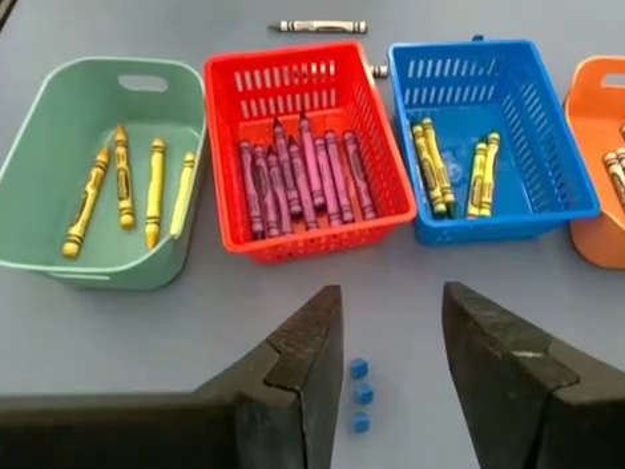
Compared with the fingertips, the trays at (84, 258) sits off to the side by 18.7 cm to the left.
The axial distance from the jaws to the trays at (84, 258) is 16.6 cm.
